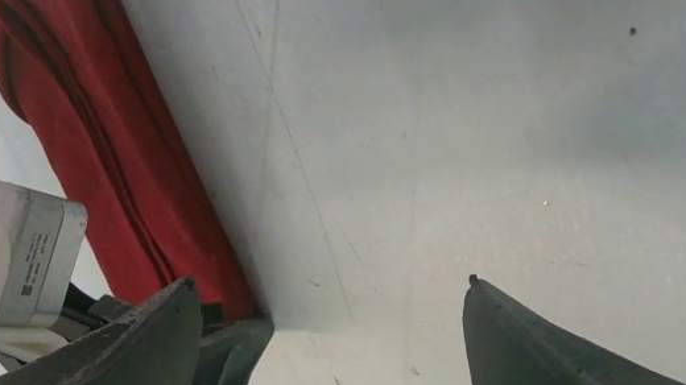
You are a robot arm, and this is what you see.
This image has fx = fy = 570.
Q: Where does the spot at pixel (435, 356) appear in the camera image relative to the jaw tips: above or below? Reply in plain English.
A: In the camera image, the spot at pixel (435, 356) is below the jaw tips.
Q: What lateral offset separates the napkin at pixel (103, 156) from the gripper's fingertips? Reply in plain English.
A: About 5.6 inches to the left.
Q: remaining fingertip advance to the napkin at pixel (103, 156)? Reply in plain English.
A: Approx. 6.8 inches.
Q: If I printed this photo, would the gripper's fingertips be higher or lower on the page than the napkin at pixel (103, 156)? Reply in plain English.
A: The gripper's fingertips are lower in the photo.
